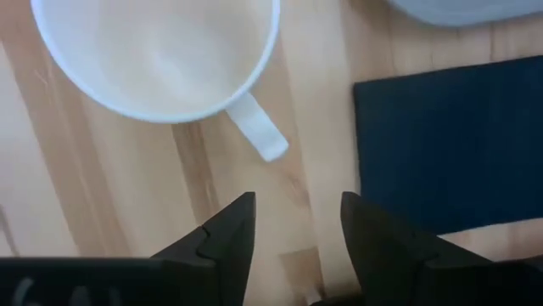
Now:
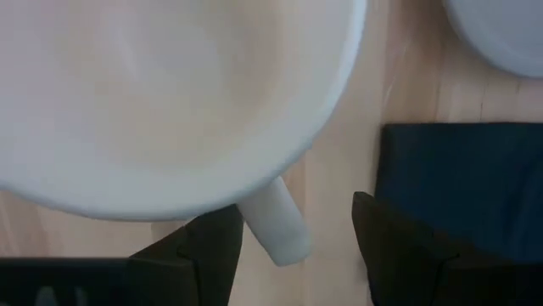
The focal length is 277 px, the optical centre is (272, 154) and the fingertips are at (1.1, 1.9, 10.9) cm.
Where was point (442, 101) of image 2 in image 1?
[397, 60]
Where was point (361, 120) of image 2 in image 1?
[334, 84]
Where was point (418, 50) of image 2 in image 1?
[366, 24]
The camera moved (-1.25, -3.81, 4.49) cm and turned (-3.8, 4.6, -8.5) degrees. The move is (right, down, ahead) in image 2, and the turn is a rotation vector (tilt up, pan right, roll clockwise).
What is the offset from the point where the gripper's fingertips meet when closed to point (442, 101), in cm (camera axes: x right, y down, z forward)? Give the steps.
Match in image 1: (397, 60)
Lens distortion: small
With the camera's turn undone = (397, 60) rotated by (3.8, -4.6, 8.5) degrees = (387, 61)
Disparity in x = 387 − 442 = -55 px
Pixels from centre = 387 − 272 = 115 px
Depth = (focal length × move right − pixels from centre × move ahead) ÷ disparity = (277 × (-1.25) − 115 × 4.49) ÷ (-55) = (-346.25 − 516.35) ÷ (-55) = -862.6 ÷ (-55) = 15.7 cm
Right of the camera ≈ 9.8 cm
Down from the camera ≈ -3.0 cm
Offset = (right, down, depth) − fingertips = (9.8, -3.0, 15.7) − (1.1, 1.9, 10.9) = (8.7, -4.9, 4.8) cm
Between the fingers? no
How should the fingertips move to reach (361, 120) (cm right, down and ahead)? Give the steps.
Match in image 1: (334, 84)
Lens distortion: small
With the camera's turn undone = (334, 84) rotated by (3.8, -4.6, 8.5) degrees = (323, 74)
Disparity in y = 74 − 120 = -46 px
Pixels from centre = 74 − 154 = -80 px
Depth = (focal length × move down − pixels from centre × move ahead) ÷ disparity = (277 × (-3.81) − (-80) × 4.49) ÷ (-46) = (-1055.37 − (-359.2)) ÷ (-46) = -696.17 ÷ (-46) = 15.1 cm
Right of the camera = (x − centre x) × depth ÷ focal length = (361 − 272) × 15.1 ÷ 277 = 4.9 cm
Down from the camera = (y − centre y) × depth ÷ focal length = (120 − 154) × 15.1 ÷ 277 = -1.9 cm
Offset = (right, down, depth) − fingertips = (4.9, -1.9, 15.1) − (1.1, 1.9, 10.9) = (3.8, -3.8, 4.2) cm
Between the fingers? no
